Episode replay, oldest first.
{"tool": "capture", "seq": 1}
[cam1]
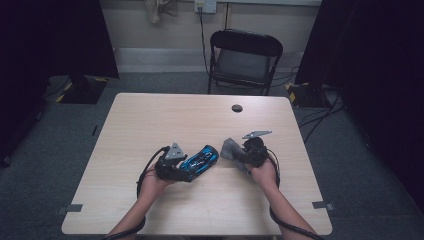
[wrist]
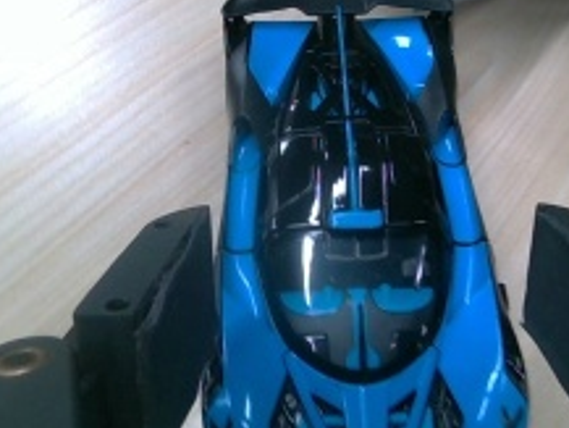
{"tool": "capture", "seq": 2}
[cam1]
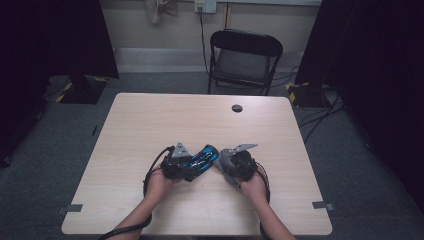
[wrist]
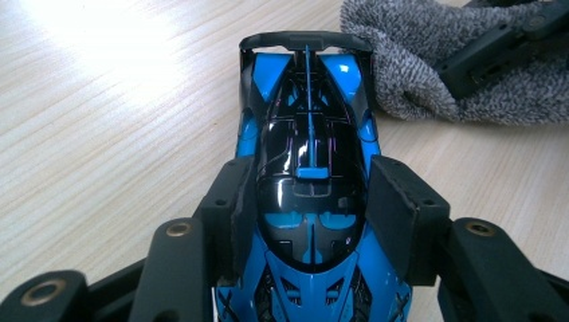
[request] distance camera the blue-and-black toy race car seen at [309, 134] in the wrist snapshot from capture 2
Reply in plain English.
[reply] Roughly 3.9 inches from the viewpoint.
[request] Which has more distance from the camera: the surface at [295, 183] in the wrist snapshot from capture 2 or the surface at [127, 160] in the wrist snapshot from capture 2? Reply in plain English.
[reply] The surface at [127, 160] in the wrist snapshot from capture 2 lies farther out.
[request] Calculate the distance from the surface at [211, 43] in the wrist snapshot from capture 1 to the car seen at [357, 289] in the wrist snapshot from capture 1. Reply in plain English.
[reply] Close to 4.9 inches.
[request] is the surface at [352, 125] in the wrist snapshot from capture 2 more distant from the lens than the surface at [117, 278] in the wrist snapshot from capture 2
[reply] yes
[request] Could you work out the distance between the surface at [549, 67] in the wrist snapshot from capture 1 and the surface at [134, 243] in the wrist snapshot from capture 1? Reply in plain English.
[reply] Somewhere around 6.7 inches.
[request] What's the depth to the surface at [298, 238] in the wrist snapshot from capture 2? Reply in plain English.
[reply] Close to 3.5 inches.
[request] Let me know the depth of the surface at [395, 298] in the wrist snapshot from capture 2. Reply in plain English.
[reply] It's roughly 3.2 inches from the lens.
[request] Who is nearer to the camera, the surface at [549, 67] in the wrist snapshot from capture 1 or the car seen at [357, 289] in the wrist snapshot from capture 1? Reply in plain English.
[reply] The car seen at [357, 289] in the wrist snapshot from capture 1 is nearer.
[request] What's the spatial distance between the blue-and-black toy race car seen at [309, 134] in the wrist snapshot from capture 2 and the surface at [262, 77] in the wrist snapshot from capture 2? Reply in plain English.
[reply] Around 1.8 inches.
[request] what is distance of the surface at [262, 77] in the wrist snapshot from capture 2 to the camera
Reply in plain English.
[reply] Approximately 5.1 inches.
